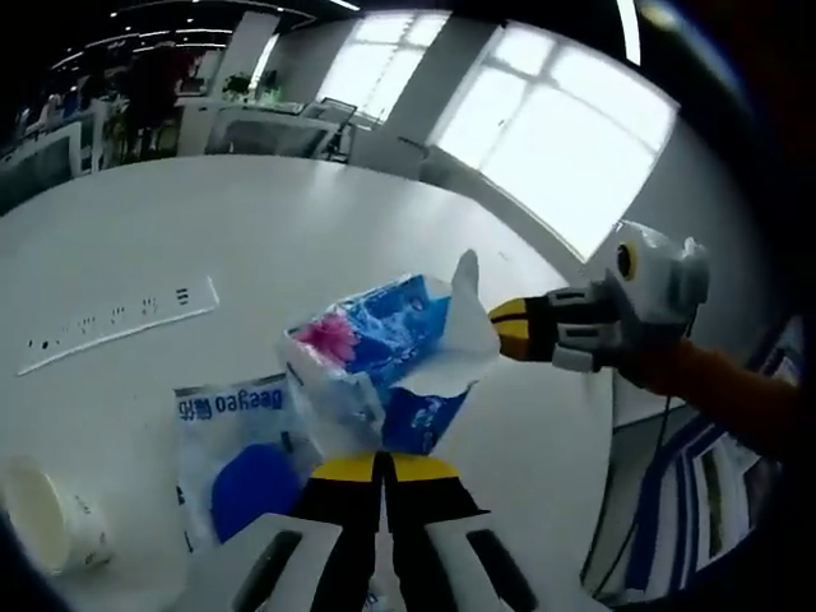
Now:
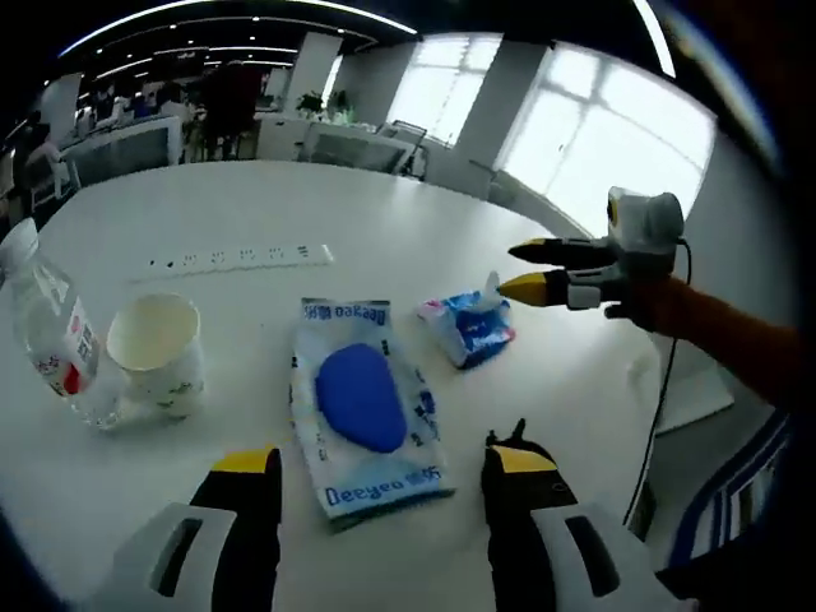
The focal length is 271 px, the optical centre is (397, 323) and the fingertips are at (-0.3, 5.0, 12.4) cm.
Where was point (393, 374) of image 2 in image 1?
[299, 474]
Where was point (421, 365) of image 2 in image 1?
[335, 453]
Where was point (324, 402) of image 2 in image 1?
[225, 537]
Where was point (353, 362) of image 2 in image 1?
[250, 473]
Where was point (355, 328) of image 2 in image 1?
[244, 425]
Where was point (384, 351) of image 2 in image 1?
[286, 446]
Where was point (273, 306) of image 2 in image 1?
[154, 390]
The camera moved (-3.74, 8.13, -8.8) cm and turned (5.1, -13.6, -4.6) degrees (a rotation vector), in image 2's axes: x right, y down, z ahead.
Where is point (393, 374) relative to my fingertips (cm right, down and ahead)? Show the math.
Match in image 1: (299, 474)
Lens distortion: too large to triangulate
Estimated depth: about 26.0 cm
Right of the camera = (x - centre x) * depth / focal length = (393 - 397) * 26.0 / 271 = -0.4 cm
Down from the camera = (y - centre y) * depth / focal length = (374 - 323) * 26.0 / 271 = 4.9 cm
From the fingertips = (right, down, depth) - fingertips = (-0.4, 4.9, 26.0) - (-0.3, 5.0, 12.4) = (-0.1, -0.1, 13.6) cm
Would the fingertips close on that exact spot? no
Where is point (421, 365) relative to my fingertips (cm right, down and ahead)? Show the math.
Match in image 1: (335, 453)
Lens distortion: too large to triangulate
Estimated depth: about 28.6 cm
Right of the camera = (x - centre x) * depth / focal length = (421 - 397) * 28.6 / 271 = 2.5 cm
Down from the camera = (y - centre y) * depth / focal length = (365 - 323) * 28.6 / 271 = 4.4 cm
From the fingertips = (right, down, depth) - fingertips = (2.5, 4.4, 28.6) - (-0.3, 5.0, 12.4) = (2.8, -0.6, 16.2) cm
Would the fingertips close on that exact spot? no
